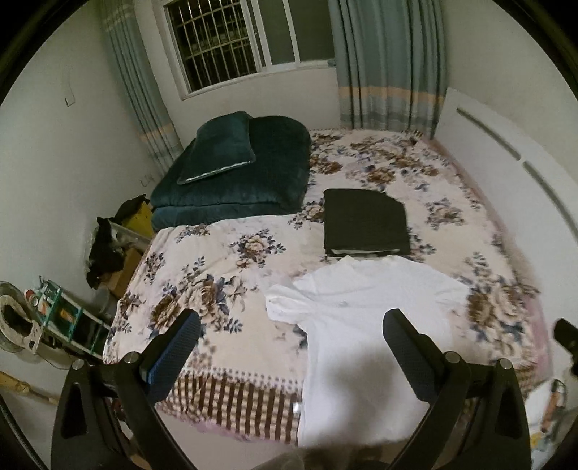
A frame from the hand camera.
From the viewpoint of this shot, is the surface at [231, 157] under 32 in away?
No
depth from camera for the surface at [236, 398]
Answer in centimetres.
56.4 cm
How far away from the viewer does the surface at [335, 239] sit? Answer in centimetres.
80.4 cm
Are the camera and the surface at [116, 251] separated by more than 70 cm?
Yes
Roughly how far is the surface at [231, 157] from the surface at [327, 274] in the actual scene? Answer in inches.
30.3 in
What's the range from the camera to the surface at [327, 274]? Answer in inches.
32.4 in
